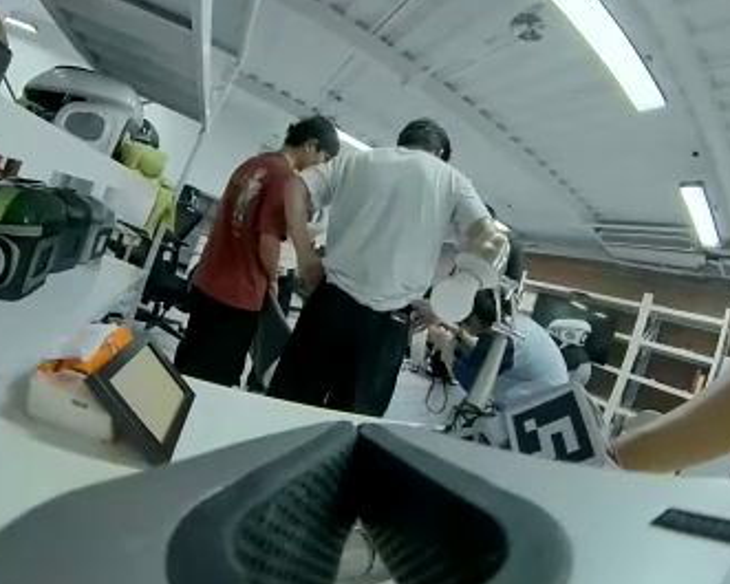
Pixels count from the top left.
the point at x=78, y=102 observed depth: 67 centimetres
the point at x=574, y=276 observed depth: 459 centimetres
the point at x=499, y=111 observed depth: 273 centimetres
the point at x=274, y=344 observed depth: 134 centimetres
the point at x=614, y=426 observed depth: 340 centimetres
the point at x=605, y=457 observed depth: 18 centimetres
